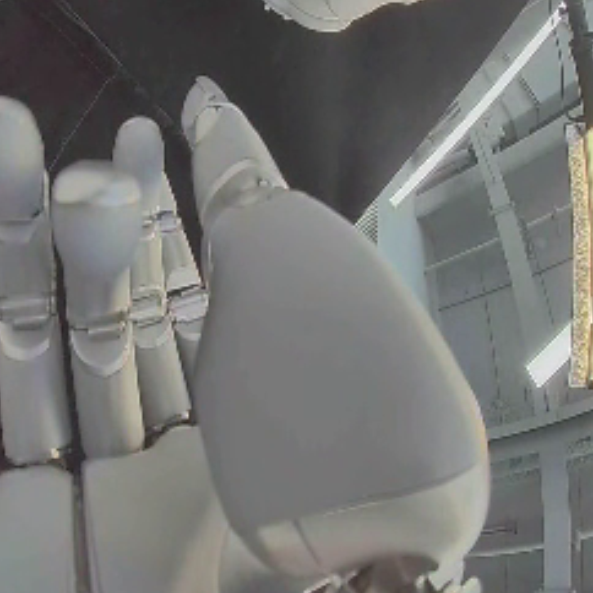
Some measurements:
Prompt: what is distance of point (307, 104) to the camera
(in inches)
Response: 42.9

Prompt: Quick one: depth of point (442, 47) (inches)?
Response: 41.8

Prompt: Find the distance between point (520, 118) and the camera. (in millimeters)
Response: 2824

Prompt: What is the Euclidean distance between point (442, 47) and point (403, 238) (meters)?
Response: 1.816

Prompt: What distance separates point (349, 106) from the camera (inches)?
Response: 44.8

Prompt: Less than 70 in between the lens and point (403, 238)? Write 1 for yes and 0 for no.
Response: 0

